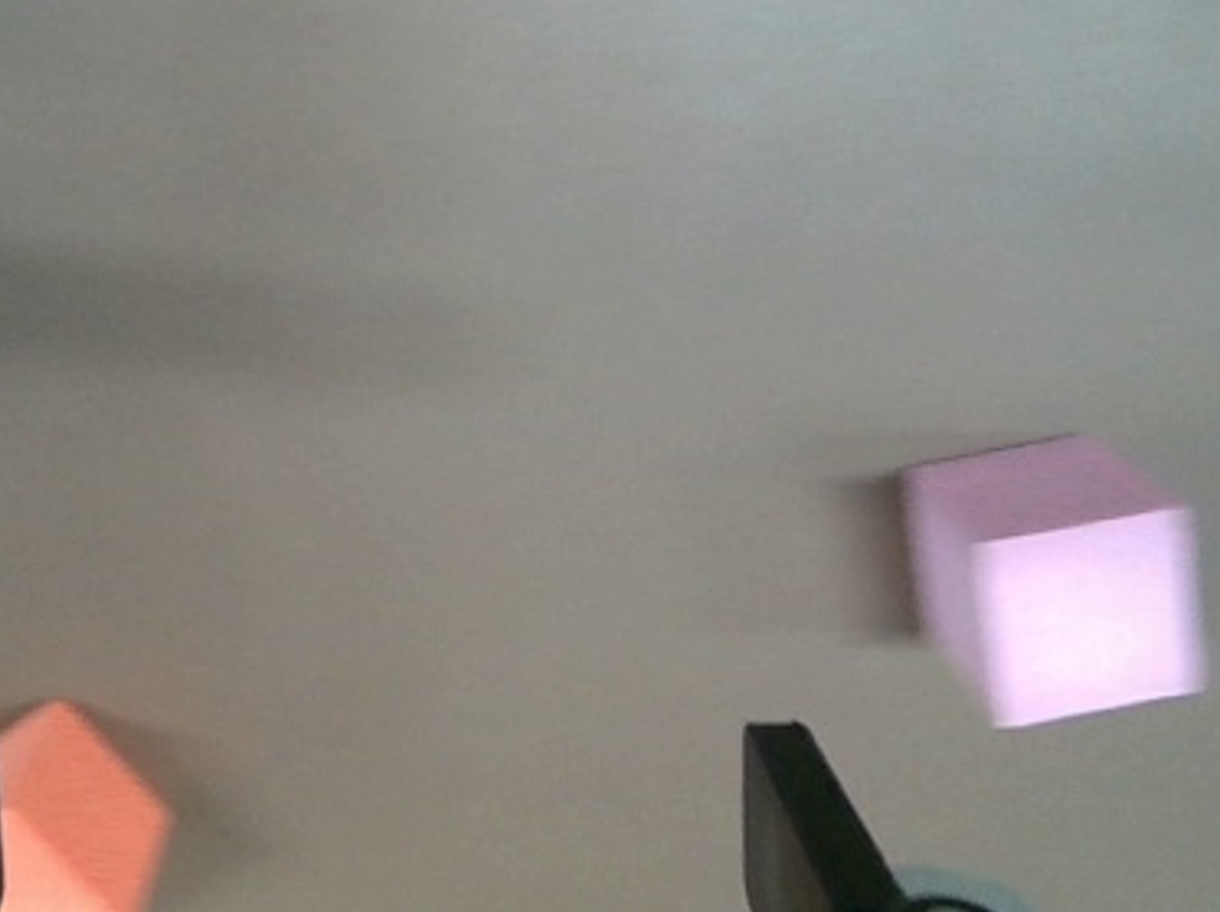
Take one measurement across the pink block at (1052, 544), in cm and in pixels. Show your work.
Actual size ≈ 8.3 cm
Endpoints: (1034, 447), (1083, 710)
Apparent size = √((1083 − 1034)² + (710 − 447)²) = 268 px
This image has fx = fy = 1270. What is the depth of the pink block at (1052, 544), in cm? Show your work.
Distance from the camera = focal length × actual size / apparent size = 1270 × 8.3 / 268 = 39.3 cm
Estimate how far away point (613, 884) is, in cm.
46.2
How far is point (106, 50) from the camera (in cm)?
39.1
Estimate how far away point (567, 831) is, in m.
0.46
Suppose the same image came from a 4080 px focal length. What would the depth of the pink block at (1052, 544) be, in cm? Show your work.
Distance from the camera = focal length × actual size / apparent size = 4080 × 8.3 / 268 = 126.4 cm
